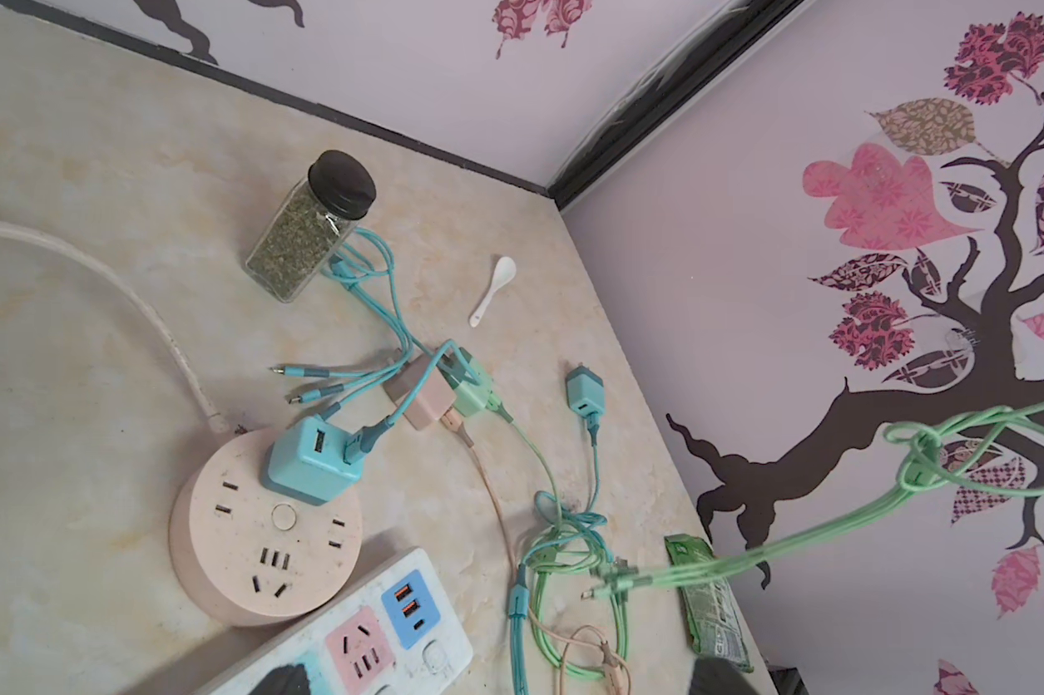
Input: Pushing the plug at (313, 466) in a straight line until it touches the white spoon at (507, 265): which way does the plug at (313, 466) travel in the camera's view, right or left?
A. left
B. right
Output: B. right
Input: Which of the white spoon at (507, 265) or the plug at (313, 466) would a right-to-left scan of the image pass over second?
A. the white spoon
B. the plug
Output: B. the plug
